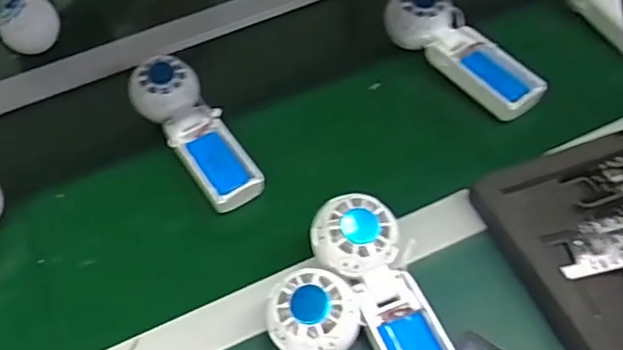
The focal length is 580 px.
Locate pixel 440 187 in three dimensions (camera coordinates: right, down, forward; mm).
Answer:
(135, 14, 644)

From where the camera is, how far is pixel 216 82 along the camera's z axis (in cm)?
77.0

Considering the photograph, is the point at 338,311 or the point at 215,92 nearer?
the point at 338,311

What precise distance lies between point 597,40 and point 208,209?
17.60 inches

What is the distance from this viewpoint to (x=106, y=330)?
0.462 meters

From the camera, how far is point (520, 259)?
1.528 ft

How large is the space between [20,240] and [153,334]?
0.163 meters

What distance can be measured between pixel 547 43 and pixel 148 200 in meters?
0.497

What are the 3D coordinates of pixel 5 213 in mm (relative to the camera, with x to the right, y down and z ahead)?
(-284, 35, 510)

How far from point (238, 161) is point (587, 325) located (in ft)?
0.974

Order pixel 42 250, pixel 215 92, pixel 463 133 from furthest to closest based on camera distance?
1. pixel 215 92
2. pixel 463 133
3. pixel 42 250

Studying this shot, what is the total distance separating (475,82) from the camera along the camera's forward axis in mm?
565

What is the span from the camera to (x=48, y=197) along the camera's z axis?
0.526m

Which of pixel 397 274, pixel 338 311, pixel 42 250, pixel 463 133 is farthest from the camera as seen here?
pixel 463 133

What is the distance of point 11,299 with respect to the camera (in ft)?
1.522

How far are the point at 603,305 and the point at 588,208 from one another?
0.083 m

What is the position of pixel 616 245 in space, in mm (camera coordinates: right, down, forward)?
(225, 53, 464)

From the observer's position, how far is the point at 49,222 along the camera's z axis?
503mm

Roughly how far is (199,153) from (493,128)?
28.1 centimetres

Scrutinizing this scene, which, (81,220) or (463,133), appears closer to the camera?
(81,220)

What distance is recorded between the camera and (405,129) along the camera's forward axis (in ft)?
2.169

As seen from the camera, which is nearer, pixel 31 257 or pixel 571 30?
pixel 31 257

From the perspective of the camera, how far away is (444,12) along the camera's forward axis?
2.002 ft
